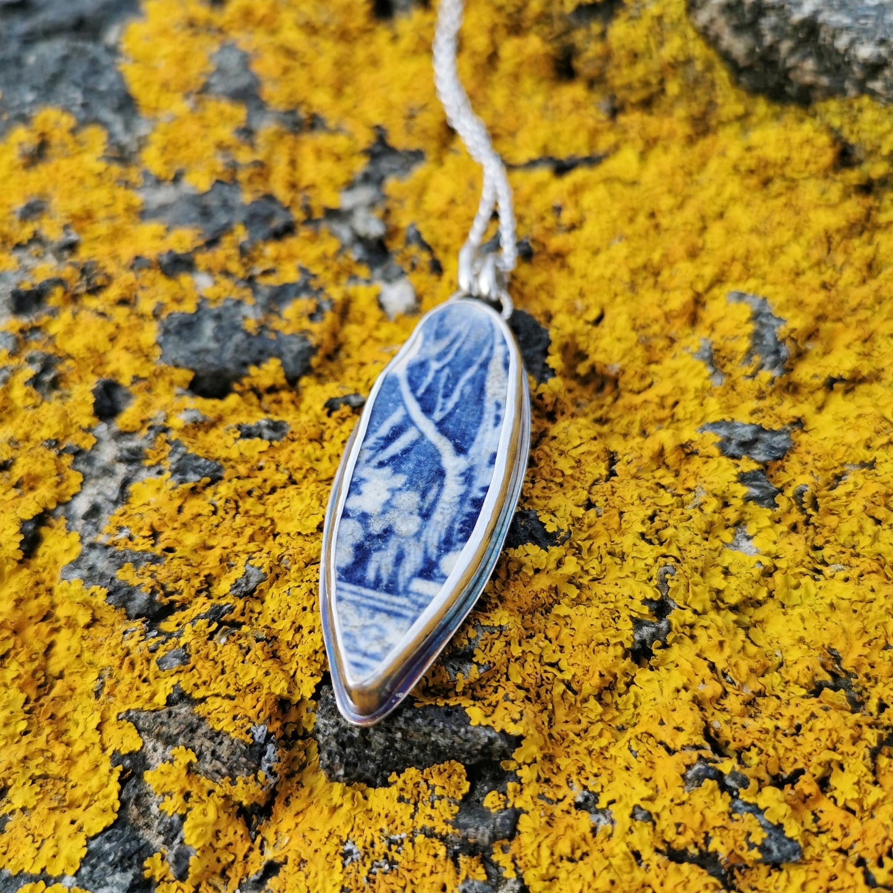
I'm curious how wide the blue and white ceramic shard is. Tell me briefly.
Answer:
It's about 1.5 cm across.
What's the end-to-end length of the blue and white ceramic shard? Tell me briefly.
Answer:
It comes to about 3.7 cm.
